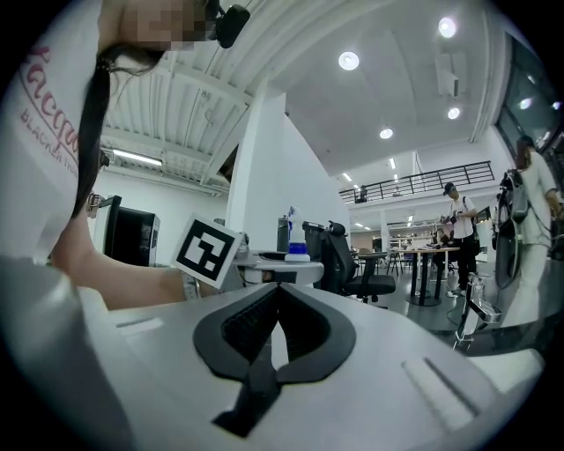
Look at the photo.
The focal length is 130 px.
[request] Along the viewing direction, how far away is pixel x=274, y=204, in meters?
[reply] 0.808 meters or so.
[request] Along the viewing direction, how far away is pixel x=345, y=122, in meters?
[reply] 3.894 meters or so.
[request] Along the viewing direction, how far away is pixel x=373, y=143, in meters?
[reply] 4.470 meters or so.
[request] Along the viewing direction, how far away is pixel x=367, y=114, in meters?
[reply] 3.292 meters or so.
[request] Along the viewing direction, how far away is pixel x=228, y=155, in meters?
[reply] 2.139 meters or so.
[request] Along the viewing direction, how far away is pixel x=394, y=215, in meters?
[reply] 4.543 meters or so.
